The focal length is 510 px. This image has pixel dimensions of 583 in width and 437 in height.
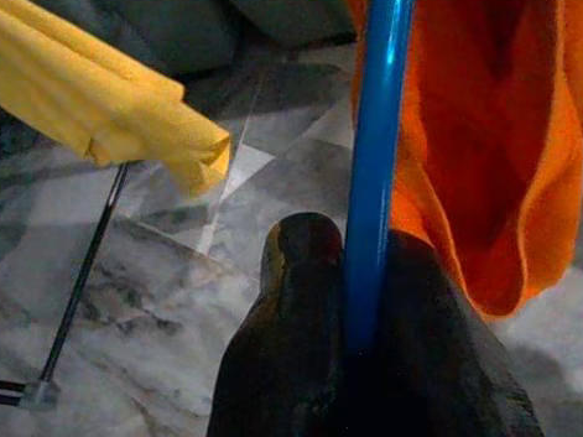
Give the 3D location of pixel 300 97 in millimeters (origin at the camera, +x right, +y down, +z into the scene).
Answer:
(18, -242, 994)

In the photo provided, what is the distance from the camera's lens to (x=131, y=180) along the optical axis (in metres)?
1.116

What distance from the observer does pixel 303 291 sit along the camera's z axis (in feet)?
0.222

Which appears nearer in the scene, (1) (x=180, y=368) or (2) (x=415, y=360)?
(2) (x=415, y=360)

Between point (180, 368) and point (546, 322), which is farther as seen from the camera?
point (180, 368)

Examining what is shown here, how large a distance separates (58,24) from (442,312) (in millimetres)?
576

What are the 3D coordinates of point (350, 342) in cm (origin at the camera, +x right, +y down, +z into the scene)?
(0.8, 1.7, 7.0)

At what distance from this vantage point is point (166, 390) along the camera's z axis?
34.34 inches

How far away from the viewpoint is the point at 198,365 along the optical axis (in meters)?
0.862

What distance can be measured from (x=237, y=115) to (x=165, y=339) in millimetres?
471

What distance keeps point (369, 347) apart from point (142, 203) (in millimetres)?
1053

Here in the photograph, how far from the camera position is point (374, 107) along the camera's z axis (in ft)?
0.231

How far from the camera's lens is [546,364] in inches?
24.91

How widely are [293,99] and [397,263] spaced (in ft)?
3.142

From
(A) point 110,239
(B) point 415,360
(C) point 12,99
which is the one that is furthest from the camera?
(A) point 110,239

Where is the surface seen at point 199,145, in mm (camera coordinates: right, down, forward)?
(-112, -89, 615)

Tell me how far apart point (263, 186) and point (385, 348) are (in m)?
0.888

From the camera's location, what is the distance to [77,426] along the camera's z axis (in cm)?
92.6

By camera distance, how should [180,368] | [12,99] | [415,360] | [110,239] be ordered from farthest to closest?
[110,239] → [180,368] → [12,99] → [415,360]

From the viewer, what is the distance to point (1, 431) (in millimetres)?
1001

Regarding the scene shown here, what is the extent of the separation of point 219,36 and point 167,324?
565mm

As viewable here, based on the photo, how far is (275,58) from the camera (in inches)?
42.04

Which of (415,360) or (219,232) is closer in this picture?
(415,360)
